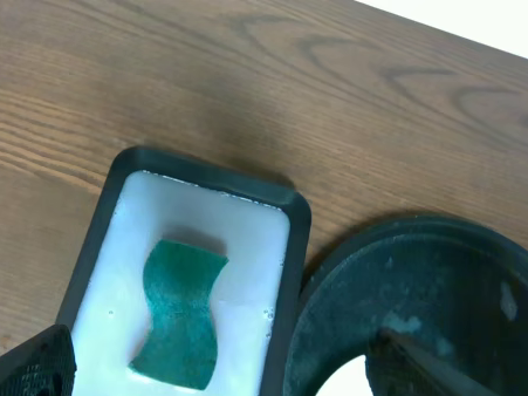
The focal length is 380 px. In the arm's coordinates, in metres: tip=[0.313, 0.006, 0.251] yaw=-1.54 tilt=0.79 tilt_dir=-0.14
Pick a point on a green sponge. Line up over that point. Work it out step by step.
Green sponge: at (176, 359)
Where the gripper would land: (169, 340)
Gap right in the picture ≈ 0.006 m
Gap up in the picture ≈ -0.014 m
Picture right, in the arm's axes = (cos(yaw), sin(yaw)) = (cos(-1.54), sin(-1.54)) = (0.031, -1.000)
Picture up, in the arm's axes = (-sin(yaw), cos(yaw)) = (1.000, 0.031)
Move = gap right × picture right + gap up × picture up = 0.006 × (0.031, -1.000) + (-0.014) × (1.000, 0.031) = (-0.014, -0.006) m
New position = tip + move = (0.313, 0.006) + (-0.014, -0.006) = (0.299, 0.000) m
Distance to move = √((-0.014)² + (-0.006)²) = 0.015 m
Lined up before moving (within 0.02 m)? 0.015 < 0.02, so yes
